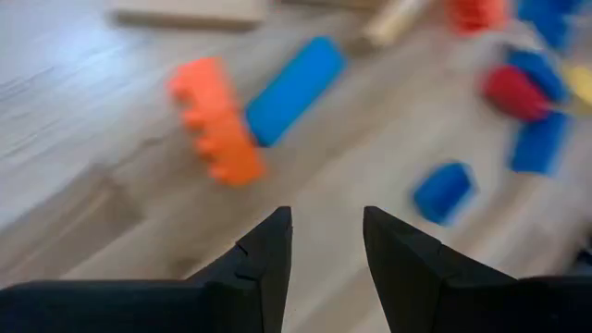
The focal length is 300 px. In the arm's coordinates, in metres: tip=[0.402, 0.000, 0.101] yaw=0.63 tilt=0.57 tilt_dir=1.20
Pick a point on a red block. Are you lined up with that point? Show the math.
Red block: at (516, 96)
Where the gripper would land: (244, 192)
Error right in the picture ≈ 0.244 m
Error up in the picture ≈ 0.076 m
Picture right, in the arm's axes = (cos(yaw), sin(yaw)) = (cos(0.63), sin(0.63)) = (0.808, 0.589)
Picture up, in the arm's axes = (-sin(yaw), cos(yaw)) = (-0.589, 0.808)
Move = error right × picture right + error up × picture up = 0.244 × (0.808, 0.589) + 0.076 × (-0.589, 0.808) = (0.152, 0.205) m
Target = tip + move = (0.402, 0.000) + (0.152, 0.205) = (0.554, 0.205) m
Distance to move = √(0.152² + 0.205²) = 0.255 m
Lined up (within 0.02 m)? 0.255 ≥ 0.02, so no
